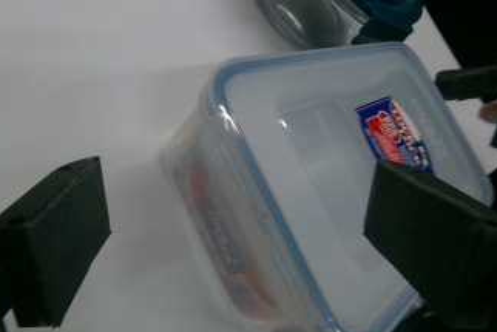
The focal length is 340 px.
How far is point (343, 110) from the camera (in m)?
0.158
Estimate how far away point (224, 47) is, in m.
0.237
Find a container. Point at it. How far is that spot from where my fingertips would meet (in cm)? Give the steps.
Where the fingertips would meet: at (245, 204), depth ≈ 11.2 cm
Container: at (304, 113), depth ≈ 14.3 cm
Forward = object depth − fingertip depth = 14.3 − 11.2 = 3.1 cm
Right of the fingertips ≈ 2.9 cm
Down from the fingertips ≈ -3.7 cm
Total distance = √(forward² + right² + down²) = √(3.1² + 2.9² + (-3.7)²) = 5.6 cm
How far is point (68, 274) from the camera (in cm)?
8.6
